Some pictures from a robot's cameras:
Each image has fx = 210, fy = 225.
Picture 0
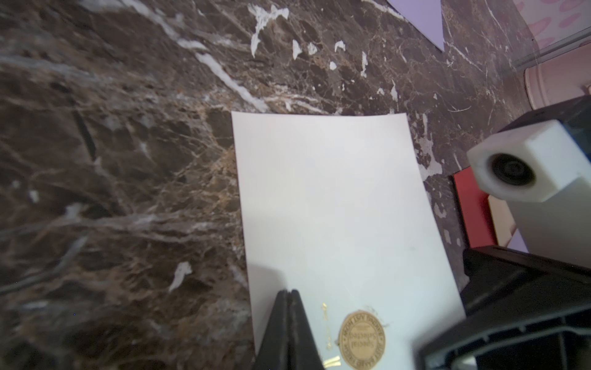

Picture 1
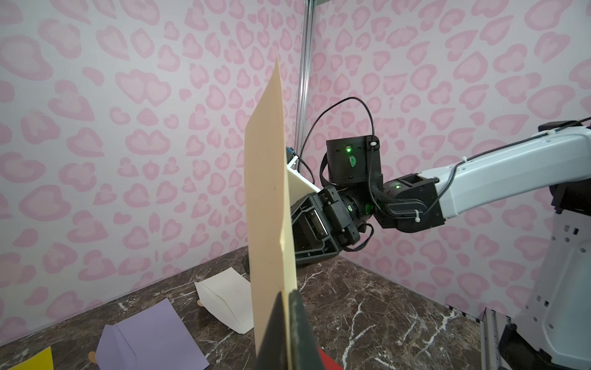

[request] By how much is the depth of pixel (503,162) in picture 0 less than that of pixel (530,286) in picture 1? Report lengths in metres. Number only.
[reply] 0.432
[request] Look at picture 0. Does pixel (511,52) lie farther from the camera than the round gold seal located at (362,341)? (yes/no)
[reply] Yes
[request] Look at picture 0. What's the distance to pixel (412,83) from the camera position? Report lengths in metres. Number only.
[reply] 0.186
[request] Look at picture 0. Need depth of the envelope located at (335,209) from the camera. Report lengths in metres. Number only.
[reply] 0.120
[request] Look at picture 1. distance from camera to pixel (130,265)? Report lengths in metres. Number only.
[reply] 0.555
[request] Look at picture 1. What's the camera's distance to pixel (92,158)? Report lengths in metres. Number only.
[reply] 0.465
